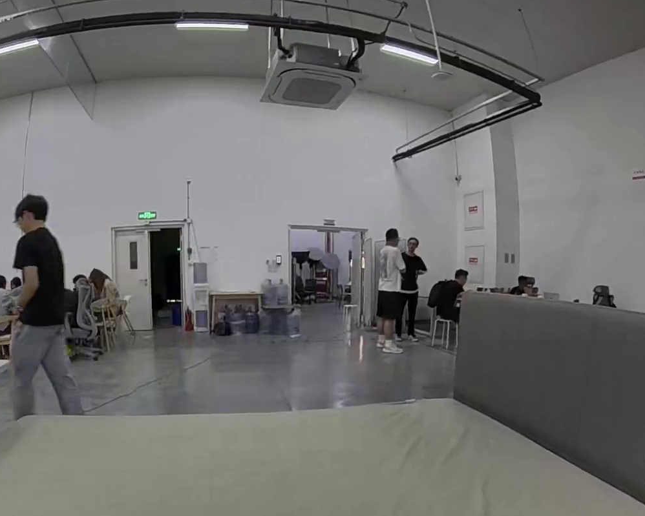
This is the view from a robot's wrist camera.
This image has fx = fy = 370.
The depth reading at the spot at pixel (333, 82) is 412 centimetres.
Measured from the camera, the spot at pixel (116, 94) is 657 centimetres away.
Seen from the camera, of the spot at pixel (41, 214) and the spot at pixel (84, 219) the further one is the spot at pixel (84, 219).
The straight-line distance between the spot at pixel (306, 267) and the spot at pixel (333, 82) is 489 centimetres.
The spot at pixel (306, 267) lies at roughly 840 centimetres from the camera.
